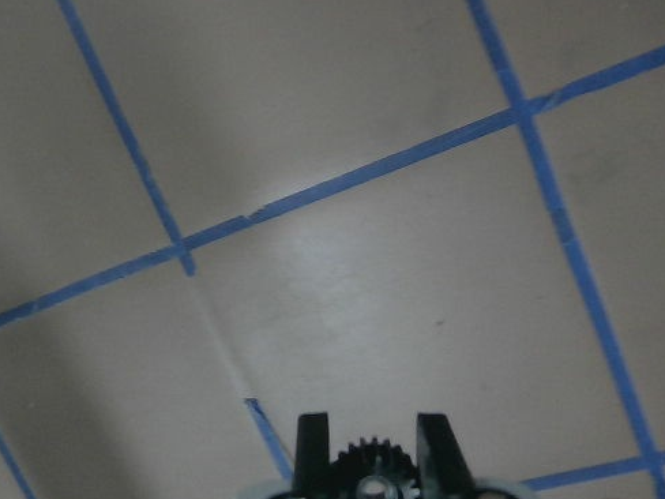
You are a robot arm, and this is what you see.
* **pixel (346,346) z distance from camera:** 0.439 metres.
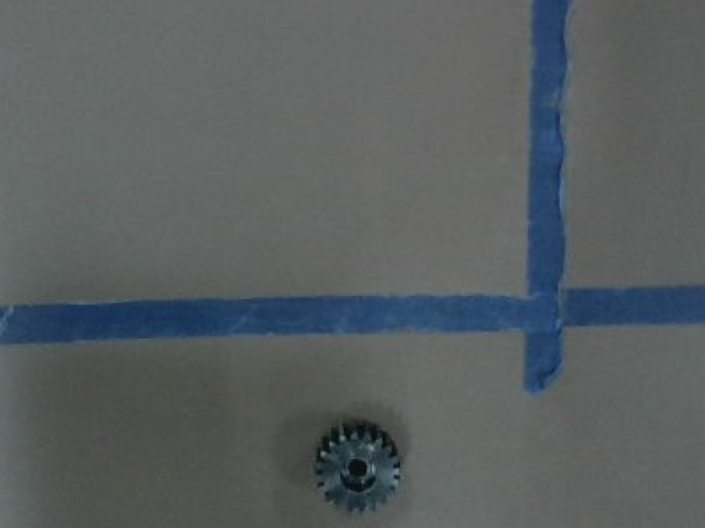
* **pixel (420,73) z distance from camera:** 0.201 metres.
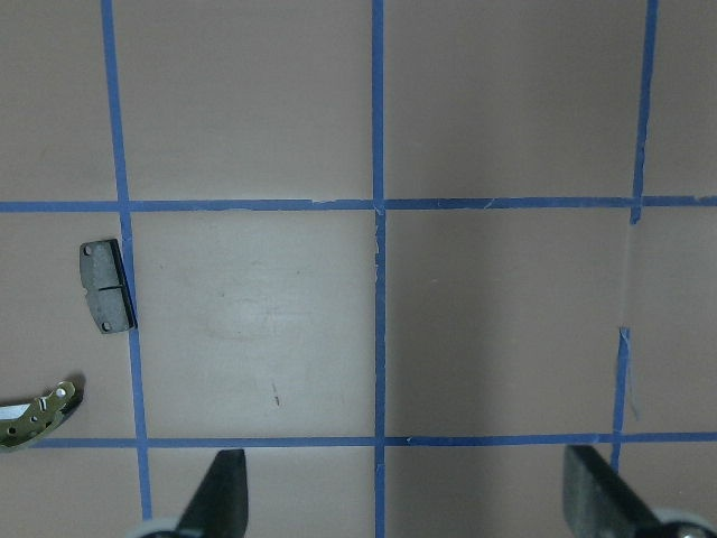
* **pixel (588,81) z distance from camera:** 0.469 metres.
